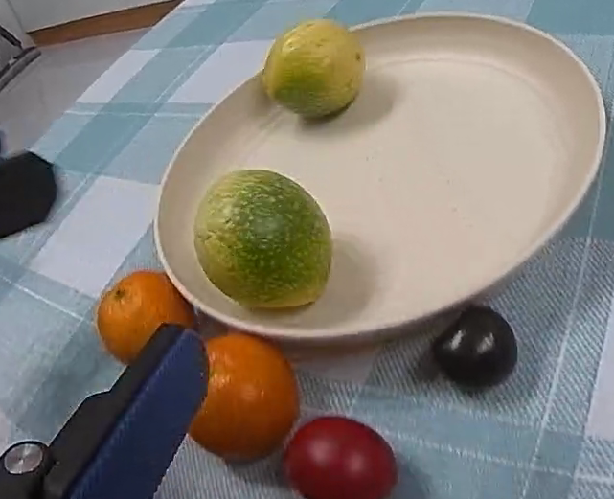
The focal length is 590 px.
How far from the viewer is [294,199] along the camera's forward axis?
0.207m

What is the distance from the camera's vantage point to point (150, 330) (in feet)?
0.699

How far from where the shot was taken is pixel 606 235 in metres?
0.194

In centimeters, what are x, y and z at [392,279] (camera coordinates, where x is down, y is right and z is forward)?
(1.1, 3.1, 21.7)

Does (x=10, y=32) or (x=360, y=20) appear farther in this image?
(x=10, y=32)

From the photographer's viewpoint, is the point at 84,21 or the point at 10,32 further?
the point at 10,32

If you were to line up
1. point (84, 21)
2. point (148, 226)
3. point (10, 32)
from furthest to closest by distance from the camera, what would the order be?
point (10, 32)
point (84, 21)
point (148, 226)

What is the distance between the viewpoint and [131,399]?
95 mm

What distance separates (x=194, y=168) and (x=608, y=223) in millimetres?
192

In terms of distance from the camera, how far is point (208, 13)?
1.597 feet

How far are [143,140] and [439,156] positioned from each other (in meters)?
0.206

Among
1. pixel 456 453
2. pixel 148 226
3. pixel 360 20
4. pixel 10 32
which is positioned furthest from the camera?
pixel 10 32

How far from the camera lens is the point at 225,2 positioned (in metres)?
0.493

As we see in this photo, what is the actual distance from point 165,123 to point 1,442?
22.2 centimetres

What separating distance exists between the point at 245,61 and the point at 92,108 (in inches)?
5.44

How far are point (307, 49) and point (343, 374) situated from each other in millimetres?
152

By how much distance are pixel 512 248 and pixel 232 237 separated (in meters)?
0.099

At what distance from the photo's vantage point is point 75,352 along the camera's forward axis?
0.859 ft

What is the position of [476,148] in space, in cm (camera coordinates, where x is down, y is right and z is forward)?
(-4.3, 7.3, 24.3)

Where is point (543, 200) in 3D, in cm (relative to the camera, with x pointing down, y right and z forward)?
(-1.8, 9.0, 21.1)

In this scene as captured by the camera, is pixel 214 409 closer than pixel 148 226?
Yes

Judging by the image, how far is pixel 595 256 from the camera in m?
0.191

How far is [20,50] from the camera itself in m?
2.231
